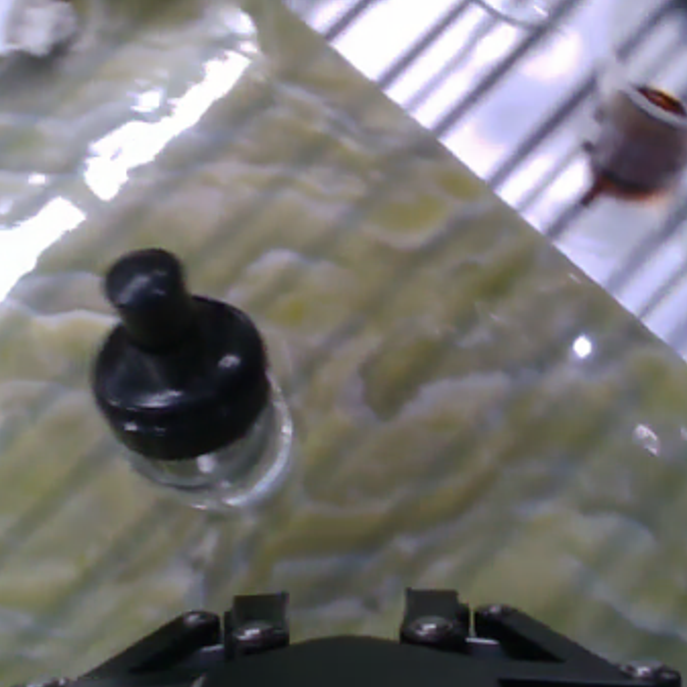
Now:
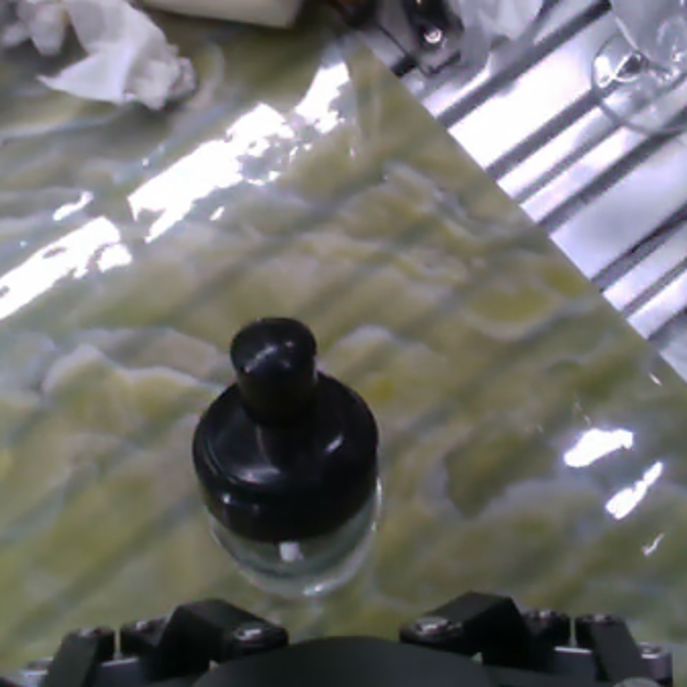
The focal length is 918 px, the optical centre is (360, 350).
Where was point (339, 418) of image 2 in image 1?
[227, 338]
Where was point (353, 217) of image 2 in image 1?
[250, 143]
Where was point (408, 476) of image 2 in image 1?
[325, 389]
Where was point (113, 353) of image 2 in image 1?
[30, 302]
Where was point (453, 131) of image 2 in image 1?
[337, 45]
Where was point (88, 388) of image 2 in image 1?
[11, 337]
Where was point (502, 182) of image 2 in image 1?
[392, 91]
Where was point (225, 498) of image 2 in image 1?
[128, 426]
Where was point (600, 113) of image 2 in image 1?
[480, 10]
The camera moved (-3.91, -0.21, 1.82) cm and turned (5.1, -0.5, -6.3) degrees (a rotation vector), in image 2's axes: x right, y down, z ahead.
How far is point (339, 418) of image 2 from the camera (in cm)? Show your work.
Match in image 1: (227, 338)
Lens distortion: small
Without the rotation = (227, 338) rotated by (-5.1, 0.5, 6.3) degrees = (233, 406)
Parallax in x = 233 - 339 = -106 px
Pixels from centre = 233 - 360 = -127 px
Depth = (focal length * move right - pixels from centre * move ahead) / parallax = (918 * (-3.91) - (-127) * 1.82) / (-106) = (-3589.38 - (-231.14)) / (-106) = -3358.24 / (-106) = 31.7 cm
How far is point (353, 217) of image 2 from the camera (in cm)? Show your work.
Match in image 1: (250, 143)
Lens distortion: small
Without the rotation = (250, 143) rotated by (-5.1, 0.5, 6.3) degrees = (278, 217)
Parallax in x = 278 - 353 = -75 px
Pixels from centre = 278 - 360 = -82 px
Depth = (focal length * move right - pixels from centre * move ahead) / parallax = (918 * (-3.91) - (-82) * 1.82) / (-75) = (-3589.38 - (-149.24)) / (-75) = -3440.14 / (-75) = 45.9 cm
